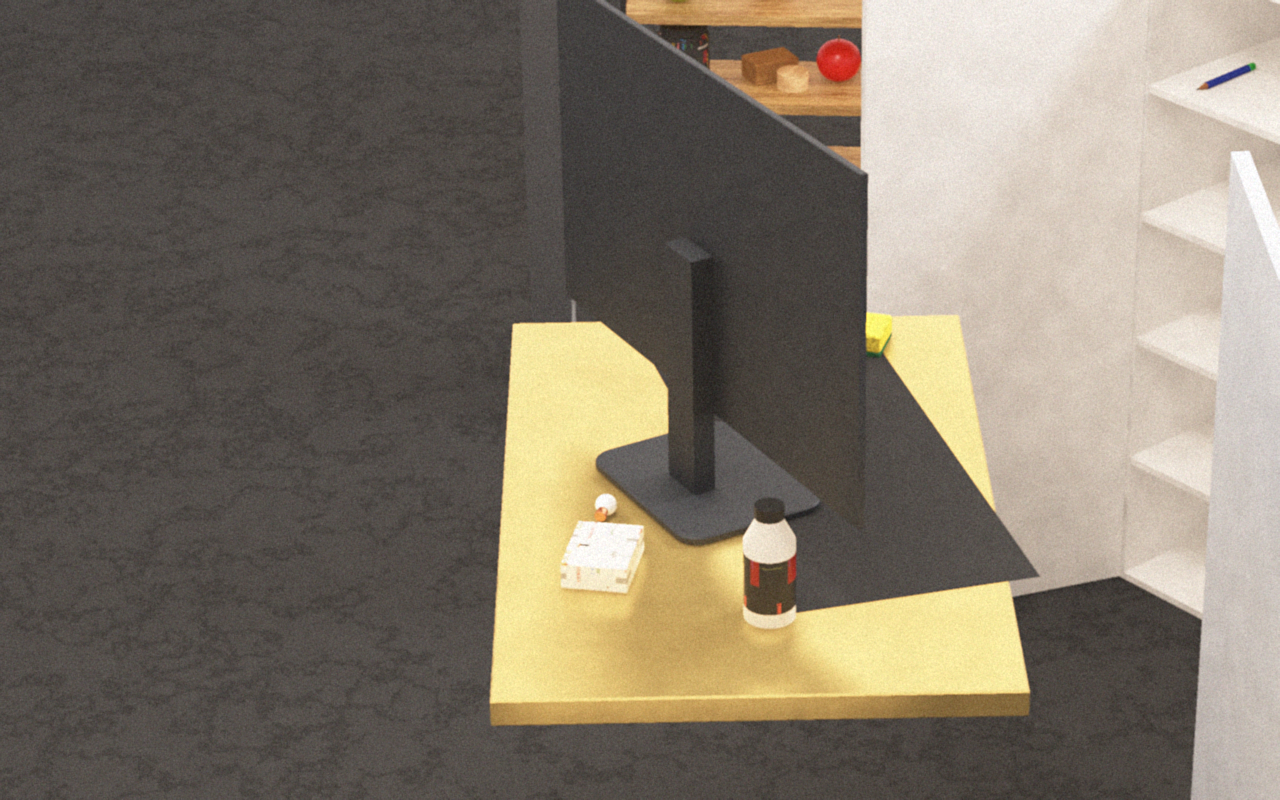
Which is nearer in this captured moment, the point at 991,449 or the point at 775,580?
the point at 775,580

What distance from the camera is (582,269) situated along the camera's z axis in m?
3.907

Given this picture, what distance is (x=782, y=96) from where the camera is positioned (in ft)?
18.746

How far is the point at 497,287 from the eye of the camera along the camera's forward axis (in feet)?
19.160

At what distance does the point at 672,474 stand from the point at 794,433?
249 millimetres

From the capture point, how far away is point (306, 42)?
6809 mm

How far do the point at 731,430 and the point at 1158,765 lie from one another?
998mm

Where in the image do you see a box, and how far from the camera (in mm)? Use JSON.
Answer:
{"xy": [602, 557], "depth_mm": 3585}

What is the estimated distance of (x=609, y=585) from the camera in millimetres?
3576

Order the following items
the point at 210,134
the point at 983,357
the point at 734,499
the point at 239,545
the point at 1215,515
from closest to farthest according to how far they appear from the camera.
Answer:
the point at 734,499
the point at 1215,515
the point at 983,357
the point at 239,545
the point at 210,134

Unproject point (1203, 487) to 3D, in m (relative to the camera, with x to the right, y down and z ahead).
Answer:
(0.760, 0.118, 4.804)

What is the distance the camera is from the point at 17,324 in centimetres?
575.4

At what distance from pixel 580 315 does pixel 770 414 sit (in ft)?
7.118

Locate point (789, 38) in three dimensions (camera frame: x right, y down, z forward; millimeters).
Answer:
(284, -688, 6779)

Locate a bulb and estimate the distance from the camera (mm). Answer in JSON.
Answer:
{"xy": [605, 506], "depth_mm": 3702}

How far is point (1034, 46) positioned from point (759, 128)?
1.172 metres

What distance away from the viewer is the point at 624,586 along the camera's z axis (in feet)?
11.724

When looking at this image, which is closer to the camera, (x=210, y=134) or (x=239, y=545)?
(x=239, y=545)

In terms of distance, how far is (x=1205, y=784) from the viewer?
4.324 meters
